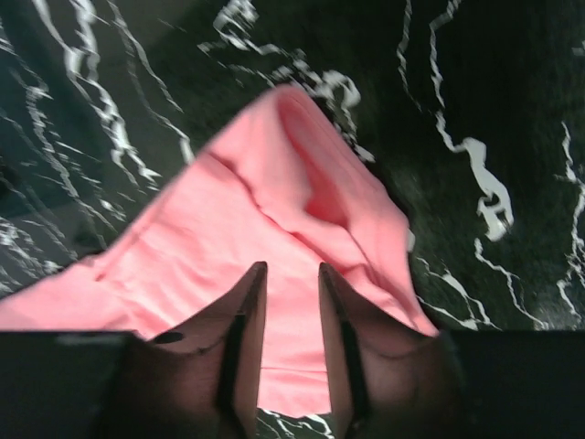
Right now, the rumpled pink t-shirt near (x=274, y=202) is 1.8 inches from the gripper tips.
